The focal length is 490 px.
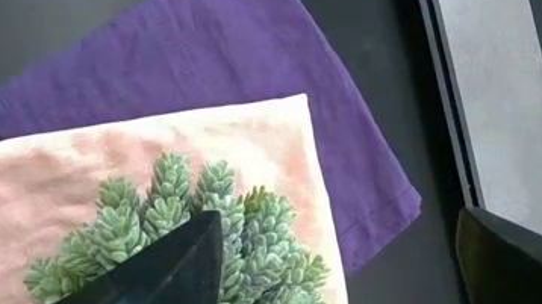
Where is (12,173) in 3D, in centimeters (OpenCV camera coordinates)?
(-14.1, 1.2, 27.5)

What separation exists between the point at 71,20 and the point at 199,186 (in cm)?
15.2

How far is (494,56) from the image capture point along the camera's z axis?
1.750 meters

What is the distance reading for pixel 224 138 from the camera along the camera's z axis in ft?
1.048

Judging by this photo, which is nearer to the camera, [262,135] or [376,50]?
[262,135]

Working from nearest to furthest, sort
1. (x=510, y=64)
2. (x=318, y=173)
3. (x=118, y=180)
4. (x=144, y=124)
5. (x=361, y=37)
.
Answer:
(x=118, y=180), (x=144, y=124), (x=318, y=173), (x=361, y=37), (x=510, y=64)

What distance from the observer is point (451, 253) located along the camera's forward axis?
0.390 metres

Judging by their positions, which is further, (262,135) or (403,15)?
(403,15)

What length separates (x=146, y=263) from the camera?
0.261 feet

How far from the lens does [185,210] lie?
0.678ft

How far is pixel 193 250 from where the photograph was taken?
8.5 centimetres

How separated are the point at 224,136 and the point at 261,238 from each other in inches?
4.76

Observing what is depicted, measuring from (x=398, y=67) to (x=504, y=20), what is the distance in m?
1.647

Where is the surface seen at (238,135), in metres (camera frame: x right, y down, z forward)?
(-0.021, -0.011, 0.322)

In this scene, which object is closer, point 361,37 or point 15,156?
point 15,156

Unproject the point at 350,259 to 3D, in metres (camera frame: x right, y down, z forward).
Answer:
(0.056, 0.076, 0.346)

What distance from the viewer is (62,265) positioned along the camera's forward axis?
0.646 feet

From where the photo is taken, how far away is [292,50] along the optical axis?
344mm

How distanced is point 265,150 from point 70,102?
122 mm

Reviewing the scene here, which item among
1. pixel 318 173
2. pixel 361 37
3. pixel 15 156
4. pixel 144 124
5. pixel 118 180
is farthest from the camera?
pixel 361 37

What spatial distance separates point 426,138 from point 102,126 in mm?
243

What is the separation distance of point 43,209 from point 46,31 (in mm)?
105

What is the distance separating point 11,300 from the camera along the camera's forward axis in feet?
0.889
